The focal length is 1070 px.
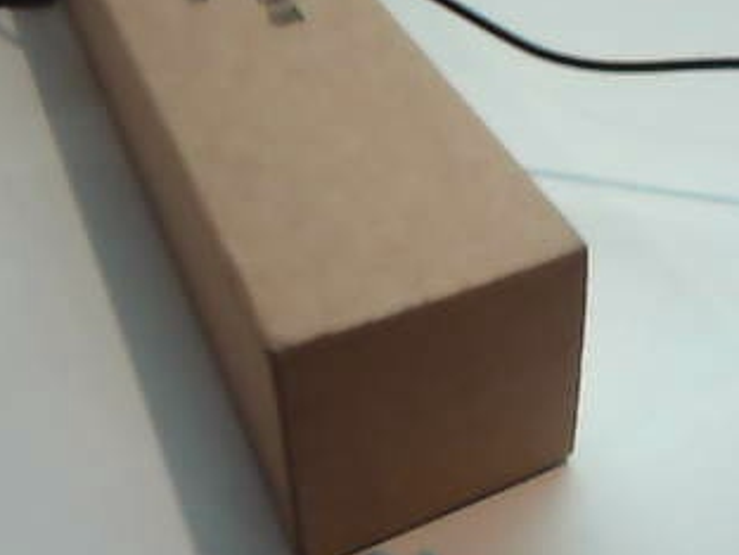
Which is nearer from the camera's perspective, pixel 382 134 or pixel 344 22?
pixel 382 134

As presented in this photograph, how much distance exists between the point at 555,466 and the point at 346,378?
0.233 feet

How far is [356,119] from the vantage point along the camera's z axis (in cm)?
24.0

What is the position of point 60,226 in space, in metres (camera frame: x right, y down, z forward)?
(-0.087, -0.015, 0.319)

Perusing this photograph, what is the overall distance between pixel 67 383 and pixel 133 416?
0.02 m

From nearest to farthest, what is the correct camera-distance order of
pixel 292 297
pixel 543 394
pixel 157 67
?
pixel 292 297
pixel 543 394
pixel 157 67

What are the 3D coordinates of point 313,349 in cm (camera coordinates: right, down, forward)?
(-1.0, 1.3, 19.5)

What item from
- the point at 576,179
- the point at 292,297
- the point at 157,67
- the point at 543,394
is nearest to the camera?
the point at 292,297

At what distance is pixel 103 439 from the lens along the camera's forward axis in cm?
26.4

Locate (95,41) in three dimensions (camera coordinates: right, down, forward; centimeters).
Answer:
(-8.0, -7.0, 32.6)

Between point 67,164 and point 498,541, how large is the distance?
0.595ft

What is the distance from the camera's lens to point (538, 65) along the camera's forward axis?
0.37 meters

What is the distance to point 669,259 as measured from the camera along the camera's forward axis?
30.0 centimetres

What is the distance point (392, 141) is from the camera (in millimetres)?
234

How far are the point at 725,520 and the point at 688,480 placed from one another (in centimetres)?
1.2

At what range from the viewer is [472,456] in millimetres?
233

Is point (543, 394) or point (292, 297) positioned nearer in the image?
point (292, 297)

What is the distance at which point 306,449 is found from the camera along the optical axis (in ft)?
0.69

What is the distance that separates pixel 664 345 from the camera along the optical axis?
0.907 ft

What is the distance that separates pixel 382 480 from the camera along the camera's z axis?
0.740 ft

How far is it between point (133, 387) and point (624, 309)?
12.6cm

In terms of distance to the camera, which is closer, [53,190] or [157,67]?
[157,67]

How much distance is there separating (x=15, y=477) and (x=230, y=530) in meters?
0.05
